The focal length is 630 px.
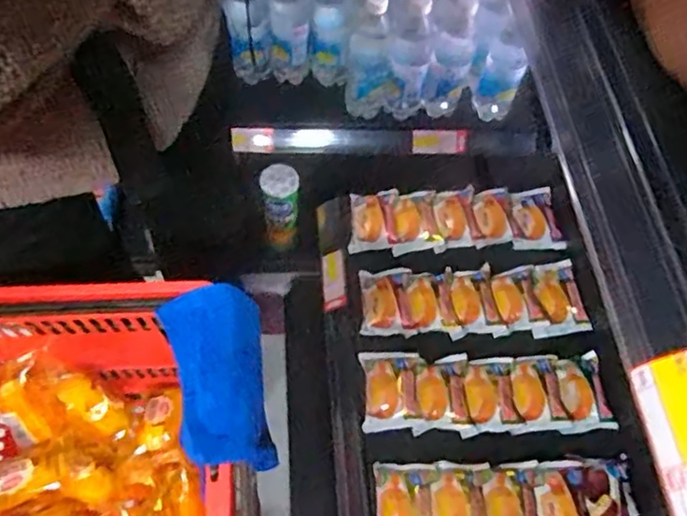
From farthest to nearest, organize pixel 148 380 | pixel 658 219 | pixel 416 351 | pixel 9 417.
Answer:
pixel 416 351 → pixel 148 380 → pixel 9 417 → pixel 658 219

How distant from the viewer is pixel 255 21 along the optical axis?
37.75 inches

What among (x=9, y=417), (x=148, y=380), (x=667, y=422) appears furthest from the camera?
(x=148, y=380)

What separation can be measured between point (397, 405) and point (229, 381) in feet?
1.09

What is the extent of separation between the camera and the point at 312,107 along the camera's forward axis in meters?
1.05

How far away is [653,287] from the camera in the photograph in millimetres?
289

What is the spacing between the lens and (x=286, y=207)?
1121mm

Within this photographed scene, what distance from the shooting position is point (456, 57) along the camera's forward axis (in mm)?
921

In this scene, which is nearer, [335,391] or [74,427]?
[74,427]

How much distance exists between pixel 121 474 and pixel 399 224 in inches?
19.10

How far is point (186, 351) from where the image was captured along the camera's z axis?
0.53 meters

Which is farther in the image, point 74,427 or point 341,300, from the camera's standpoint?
point 341,300

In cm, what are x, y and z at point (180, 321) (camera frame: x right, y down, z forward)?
(-13.5, 5.2, 52.6)

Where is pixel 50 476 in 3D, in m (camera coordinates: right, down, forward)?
(-0.285, 0.213, 0.620)

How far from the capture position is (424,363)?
82.3 cm

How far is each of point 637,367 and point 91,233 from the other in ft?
3.56

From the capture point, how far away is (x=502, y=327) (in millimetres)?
856

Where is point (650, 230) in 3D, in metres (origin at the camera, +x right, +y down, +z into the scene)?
(0.146, -0.013, 0.297)

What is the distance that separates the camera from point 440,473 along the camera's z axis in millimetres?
761

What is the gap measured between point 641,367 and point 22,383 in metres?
0.58

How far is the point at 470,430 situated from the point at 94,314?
47.6 centimetres

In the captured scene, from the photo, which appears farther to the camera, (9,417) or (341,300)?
(341,300)

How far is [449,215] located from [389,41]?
26.4 cm
